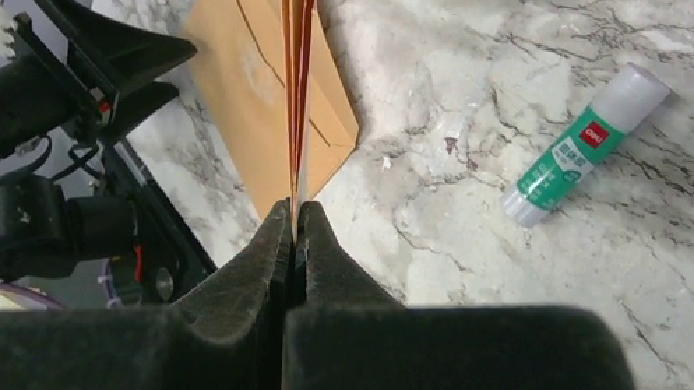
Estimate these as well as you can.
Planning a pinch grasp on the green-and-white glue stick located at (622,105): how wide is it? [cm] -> 1.8
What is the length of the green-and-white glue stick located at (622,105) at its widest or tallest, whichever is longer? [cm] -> 8.2
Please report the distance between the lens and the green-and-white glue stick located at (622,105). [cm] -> 21.6
